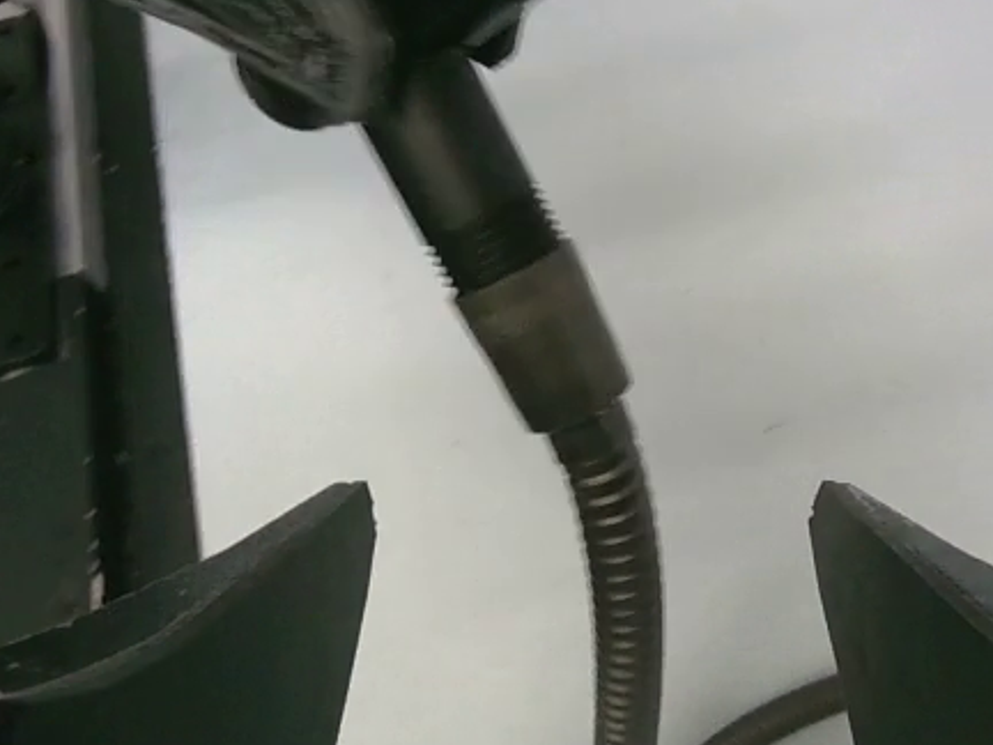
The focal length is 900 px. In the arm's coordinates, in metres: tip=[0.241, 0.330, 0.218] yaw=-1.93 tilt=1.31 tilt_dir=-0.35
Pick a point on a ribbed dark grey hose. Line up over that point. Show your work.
Ribbed dark grey hose: pixel (624, 649)
Spot straight below the gripper: (594, 514)
Gap right in the image ≈ 0.004 m
Gap up in the image ≈ -0.019 m
Image right, in the arm's axes = (cos(yaw), sin(yaw)) = (cos(-1.93), sin(-1.93)) = (-0.352, -0.936)
Image up, in the arm's axes = (-sin(yaw), cos(yaw)) = (0.936, -0.352)
Move = gap right * image right + gap up * image up = 0.004 * (-0.352, -0.936) + (-0.019) * (0.936, -0.352) = (-0.019, 0.003) m
Target = tip + move = (0.241, 0.330) + (-0.019, 0.003) = (0.222, 0.333) m
Length of the move = sqrt((-0.019)^2 + 0.003^2) = 0.019 m
Lined up to begin with (within 0.02 m)? 0.019 < 0.02, so yes
